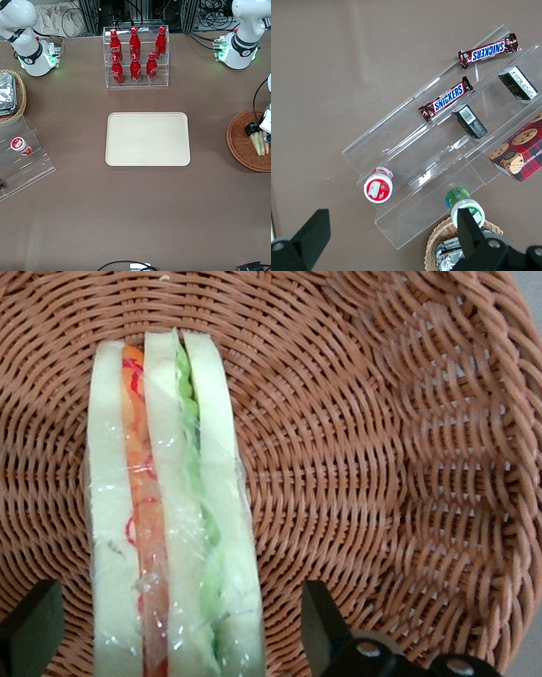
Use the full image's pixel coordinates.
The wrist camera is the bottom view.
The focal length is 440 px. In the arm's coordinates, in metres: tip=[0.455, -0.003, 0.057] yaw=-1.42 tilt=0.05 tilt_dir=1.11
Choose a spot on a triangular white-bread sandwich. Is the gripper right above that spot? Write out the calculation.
Triangular white-bread sandwich: pixel (170, 533)
Spot straight below the gripper: (184, 591)
Error right in the image ≈ 0.000 m
Error up in the image ≈ 0.033 m
Image right, in the arm's axes = (cos(yaw), sin(yaw)) = (cos(-1.42), sin(-1.42)) = (0.150, -0.989)
Image up, in the arm's axes = (-sin(yaw), cos(yaw)) = (0.989, 0.150)
Move = error right × image right + error up × image up = 0.000 × (0.150, -0.989) + 0.033 × (0.989, 0.150) = (0.033, 0.005) m
New position = tip + move = (0.455, -0.003) + (0.033, 0.005) = (0.488, 0.002) m
Distance to move = √(0.033² + 0.005²) = 0.033 m
Lined up (within 0.02 m)? 0.033 ≥ 0.02, so no
